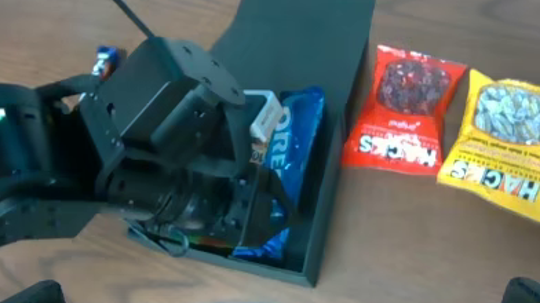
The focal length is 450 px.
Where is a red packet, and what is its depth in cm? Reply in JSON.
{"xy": [393, 143], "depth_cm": 52.0}
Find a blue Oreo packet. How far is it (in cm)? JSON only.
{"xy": [288, 153], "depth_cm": 44.2}
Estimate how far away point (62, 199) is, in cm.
23.9
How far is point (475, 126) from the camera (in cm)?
50.6
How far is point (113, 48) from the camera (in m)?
0.659
